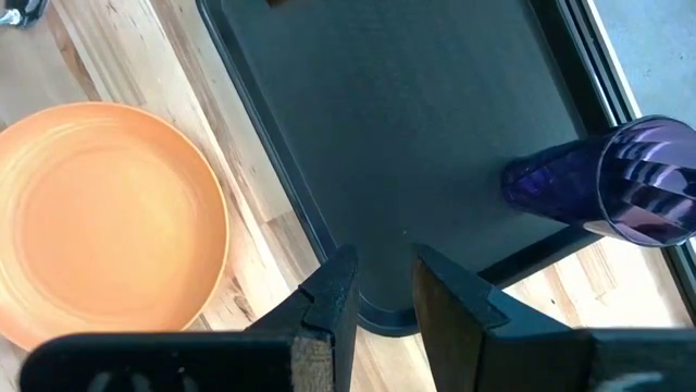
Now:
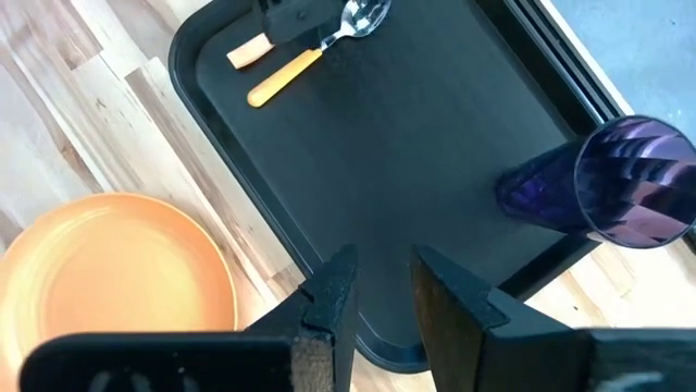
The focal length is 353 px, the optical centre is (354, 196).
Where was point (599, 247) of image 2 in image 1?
[590, 246]
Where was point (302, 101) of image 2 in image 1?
[328, 48]
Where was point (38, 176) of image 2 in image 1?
[31, 72]
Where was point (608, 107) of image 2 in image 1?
[623, 110]
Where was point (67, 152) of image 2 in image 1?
[68, 53]
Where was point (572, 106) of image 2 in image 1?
[592, 106]
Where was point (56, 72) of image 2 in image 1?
out of view
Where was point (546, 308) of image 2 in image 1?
[530, 300]
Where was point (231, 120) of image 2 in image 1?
[250, 53]
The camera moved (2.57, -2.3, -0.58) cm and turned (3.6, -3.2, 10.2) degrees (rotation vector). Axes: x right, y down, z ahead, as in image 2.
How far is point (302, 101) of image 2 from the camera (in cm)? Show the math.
In image 1: (328, 48)
Lens distortion: small
With the camera's turn undone = (328, 48) rotated by (-3.6, 3.2, -10.2) degrees = (325, 79)
Shift in x = 325 - 302 = 23 px
Pixels from centre = 325 - 354 = -29 px
Depth = (focal length * move right - pixels from centre * move ahead) / shift = (353 * 2.57 - (-29) * (-0.58)) / 23 = (907.21 - 16.82) / 23 = 890.39 / 23 = 38.7 cm
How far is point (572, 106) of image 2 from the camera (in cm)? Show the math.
In image 1: (592, 106)
Lens distortion: small
With the camera's turn undone = (592, 106) rotated by (-3.6, 3.2, -10.2) degrees = (599, 83)
Shift in x = 599 - 572 = 27 px
Pixels from centre = 599 - 354 = 245 px
Depth = (focal length * move right - pixels from centre * move ahead) / shift = (353 * 2.57 - 245 * (-0.58)) / 27 = (907.21 - (-142.1)) / 27 = 1049.31 / 27 = 38.9 cm
